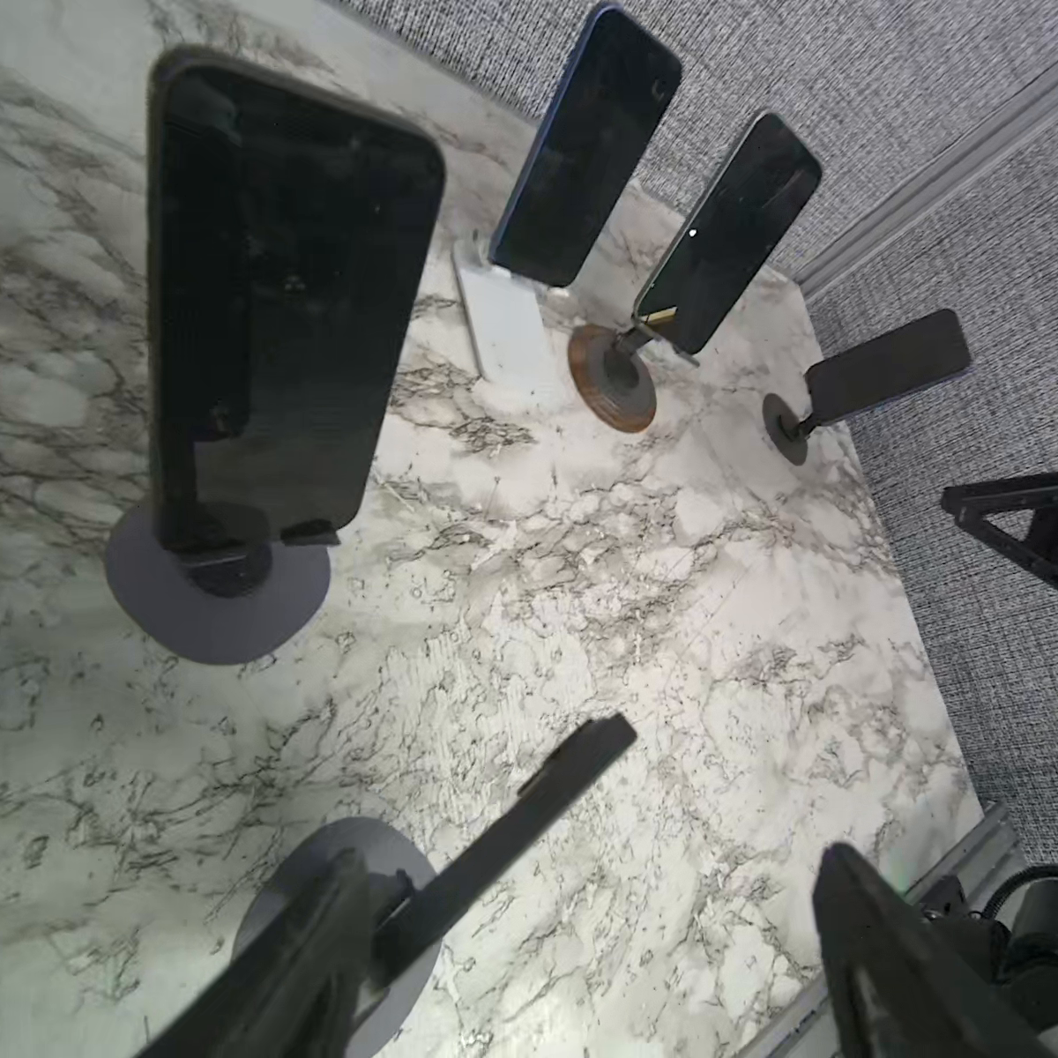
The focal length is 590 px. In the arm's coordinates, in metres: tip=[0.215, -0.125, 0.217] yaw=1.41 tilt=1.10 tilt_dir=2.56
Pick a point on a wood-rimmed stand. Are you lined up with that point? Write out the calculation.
Wood-rimmed stand: at (612, 384)
Spot straight below the gripper: (258, 880)
Error right in the image ≈ 0.183 m
Error up in the image ≈ 0.333 m
Image right, in the arm's axes = (cos(yaw), sin(yaw)) = (cos(1.41), sin(1.41)) = (0.160, 0.987)
Image up, in the arm's axes = (-sin(yaw), cos(yaw)) = (-0.987, 0.160)
Move = error right · image right + error up · image up = 0.183 · (0.160, 0.987) + 0.333 · (-0.987, 0.160) = (-0.299, 0.234) m
New position = tip + move = (0.215, -0.125) + (-0.299, 0.234) = (-0.084, 0.109) m
Length of the move = √((-0.299)² + 0.234²) = 0.380 m
Lined up (within 0.02 m)? 0.380 ≥ 0.02, so no
